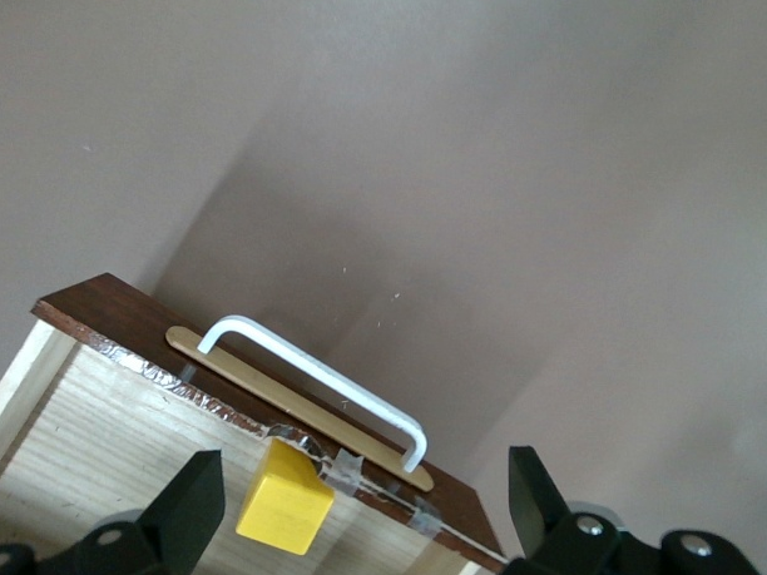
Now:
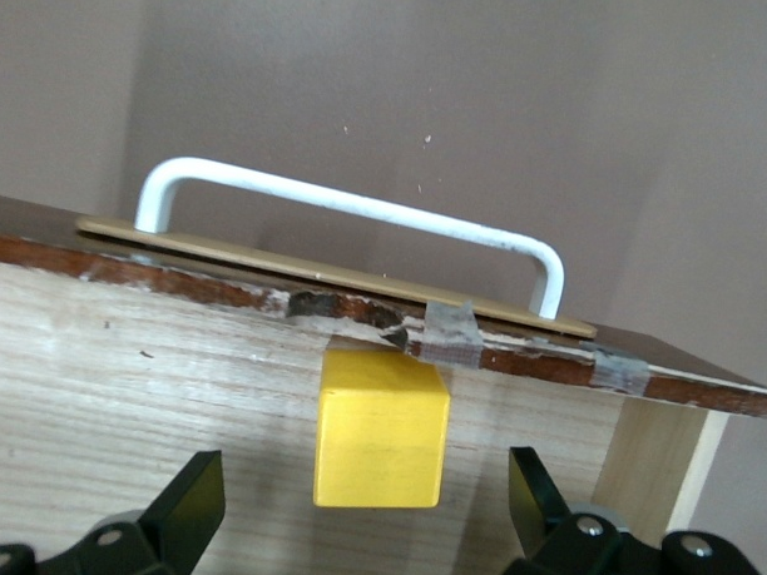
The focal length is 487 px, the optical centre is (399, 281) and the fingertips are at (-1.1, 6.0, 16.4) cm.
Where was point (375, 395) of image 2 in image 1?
[293, 485]
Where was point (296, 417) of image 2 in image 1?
[240, 467]
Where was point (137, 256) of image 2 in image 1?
[189, 365]
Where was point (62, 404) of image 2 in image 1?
[101, 410]
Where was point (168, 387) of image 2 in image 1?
[170, 423]
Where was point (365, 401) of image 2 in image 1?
[286, 486]
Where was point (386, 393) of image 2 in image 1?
[299, 486]
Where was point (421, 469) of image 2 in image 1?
[303, 532]
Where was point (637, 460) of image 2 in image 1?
[433, 565]
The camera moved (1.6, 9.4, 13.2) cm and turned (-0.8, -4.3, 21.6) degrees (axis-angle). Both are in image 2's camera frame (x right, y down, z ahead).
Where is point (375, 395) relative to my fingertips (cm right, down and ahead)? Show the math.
In image 1: (293, 485)
Lens distortion: small
With the camera's turn undone = (293, 485) rotated by (0.8, 4.3, -21.6) degrees = (410, 493)
Parallax in y = 493 − 395 = 98 px
Pixels from centre = 493 − 281 = 212 px
Depth = (focal length × move down − pixels from centre × move ahead) / parallax = (487 × 9.4 − 212 × 13.2) / 98 = (4577.8 − 2798.4) / 98 = 1779.4 / 98 = 18.2 cm
Right of the camera = (x − centre x) × depth / focal length = (375 − 399) × 18.2 / 487 = -0.9 cm
Down from the camera = (y − centre y) × depth / focal length = (395 − 281) × 18.2 / 487 = 4.3 cm
Offset = (right, down, depth) − fingertips = (-0.9, 4.3, 18.2) − (-1.1, 6.0, 16.4) = (0.2, -1.7, 1.8) cm
Is that point where the fingertips would close? no
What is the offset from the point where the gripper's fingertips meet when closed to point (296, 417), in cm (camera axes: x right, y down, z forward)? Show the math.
In image 1: (240, 467)
Lens distortion: small
With the camera's turn undone = (240, 467) rotated by (0.8, 4.3, -21.6) degrees = (355, 494)
Parallax in y = 494 − 417 = 77 px
Pixels from centre = 494 − 281 = 213 px
Depth = (focal length × move down − pixels from centre × move ahead) / parallax = (487 × 9.4 − 213 × 13.2) / 77 = (4577.8 − 2811.6) / 77 = 1766.2 / 77 = 22.9 cm
Right of the camera = (x − centre x) × depth / focal length = (296 − 399) × 22.9 / 487 = -4.8 cm
Down from the camera = (y − centre y) × depth / focal length = (417 − 281) × 22.9 / 487 = 6.4 cm
Offset = (right, down, depth) − fingertips = (-4.8, 6.4, 22.9) − (-1.1, 6.0, 16.4) = (-3.7, 0.4, 6.5) cm
Is that point where the fingertips would close? no
